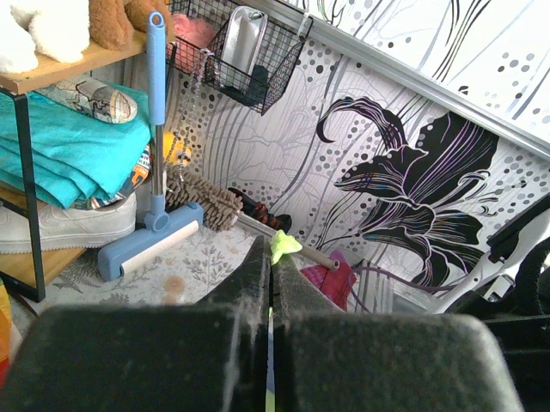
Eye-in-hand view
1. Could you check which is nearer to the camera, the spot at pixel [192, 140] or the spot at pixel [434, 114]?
The spot at pixel [434, 114]
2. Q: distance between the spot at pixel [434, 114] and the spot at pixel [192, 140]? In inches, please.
23.0 in
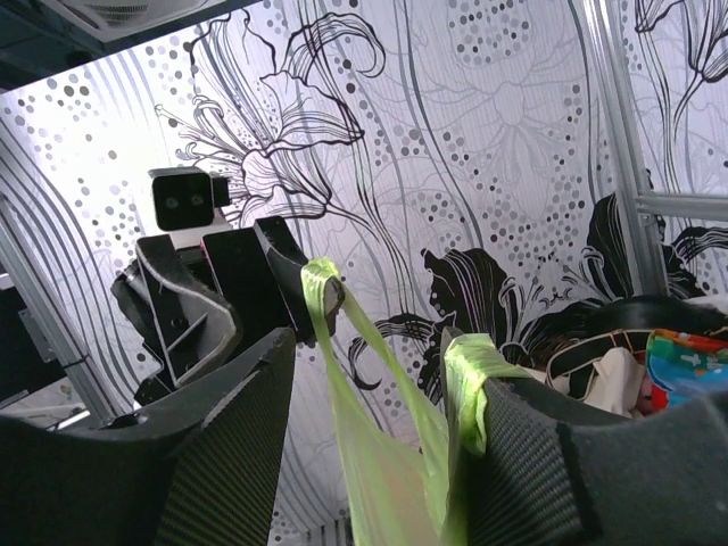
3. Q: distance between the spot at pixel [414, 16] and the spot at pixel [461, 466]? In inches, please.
31.0 in
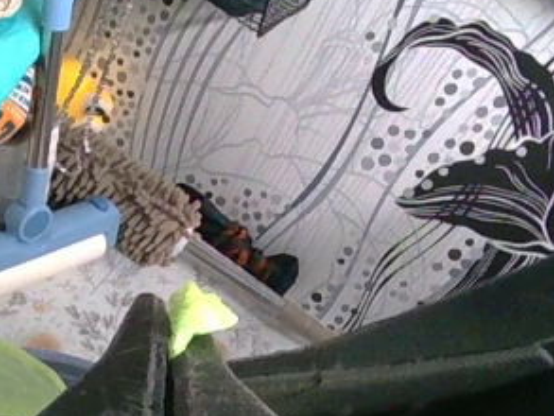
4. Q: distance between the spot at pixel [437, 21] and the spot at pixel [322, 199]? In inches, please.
10.0 in
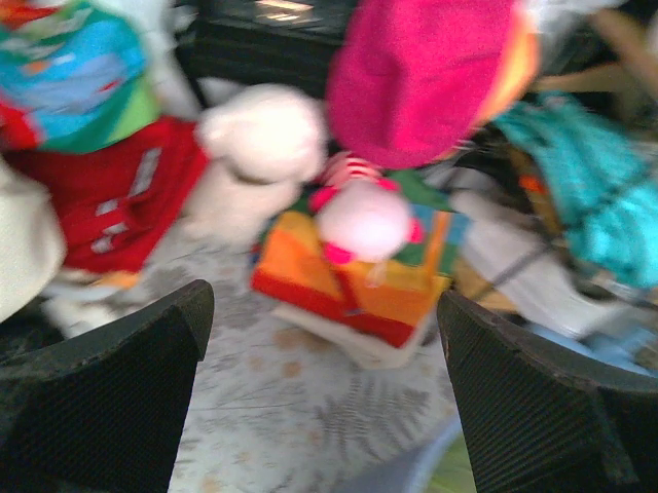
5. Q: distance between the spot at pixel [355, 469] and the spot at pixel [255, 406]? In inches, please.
5.2 in
